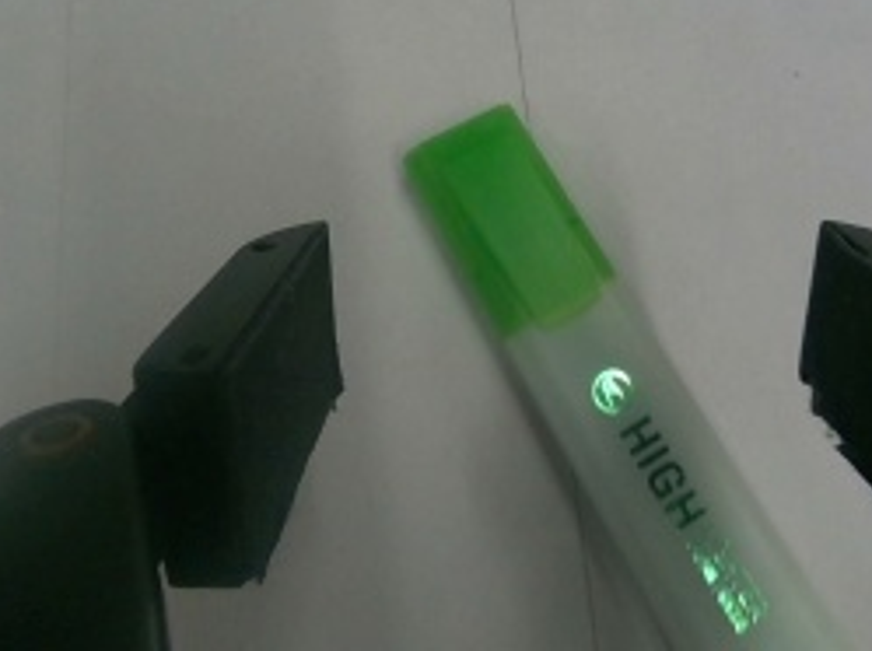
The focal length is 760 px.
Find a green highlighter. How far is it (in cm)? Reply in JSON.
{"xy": [730, 589], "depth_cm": 12.2}
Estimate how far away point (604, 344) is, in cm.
13.1
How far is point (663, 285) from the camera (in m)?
0.150
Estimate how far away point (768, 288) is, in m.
0.151
